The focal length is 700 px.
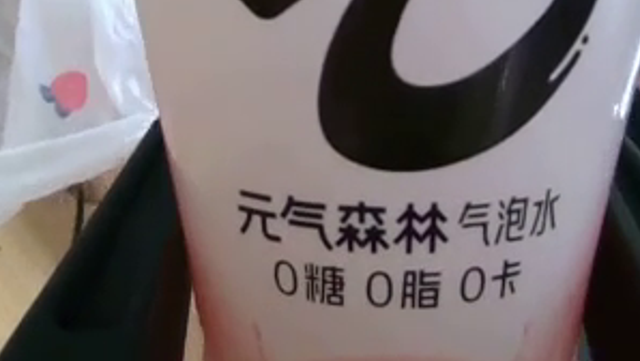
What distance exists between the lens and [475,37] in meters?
0.067

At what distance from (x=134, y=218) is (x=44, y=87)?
1.100 feet

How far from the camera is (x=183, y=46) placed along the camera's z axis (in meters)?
0.074

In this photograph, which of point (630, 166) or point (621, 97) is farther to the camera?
point (630, 166)

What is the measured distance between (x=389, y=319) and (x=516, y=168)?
2.3 cm

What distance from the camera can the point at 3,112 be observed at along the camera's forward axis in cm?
47.4

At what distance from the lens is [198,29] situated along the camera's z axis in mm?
71

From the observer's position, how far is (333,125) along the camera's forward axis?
0.072 m

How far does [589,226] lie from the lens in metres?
0.087

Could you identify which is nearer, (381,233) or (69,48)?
(381,233)

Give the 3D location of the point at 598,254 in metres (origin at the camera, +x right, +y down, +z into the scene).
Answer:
(0.039, 0.010, 0.098)

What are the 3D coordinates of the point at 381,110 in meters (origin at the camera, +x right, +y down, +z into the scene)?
(0.006, -0.007, 0.071)

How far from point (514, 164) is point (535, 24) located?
15 mm

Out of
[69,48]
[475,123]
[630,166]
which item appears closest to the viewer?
[475,123]

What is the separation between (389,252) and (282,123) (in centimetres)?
1.9

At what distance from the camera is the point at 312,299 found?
0.084 m

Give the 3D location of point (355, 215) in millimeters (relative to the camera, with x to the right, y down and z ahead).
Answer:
(4, 4, 77)

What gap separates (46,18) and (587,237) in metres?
0.377

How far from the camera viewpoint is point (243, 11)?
68 millimetres

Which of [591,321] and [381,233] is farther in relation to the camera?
[591,321]

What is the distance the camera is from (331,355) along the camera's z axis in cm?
8.7

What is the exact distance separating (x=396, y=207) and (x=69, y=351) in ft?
0.125

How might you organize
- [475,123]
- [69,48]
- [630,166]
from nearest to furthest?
[475,123] < [630,166] < [69,48]
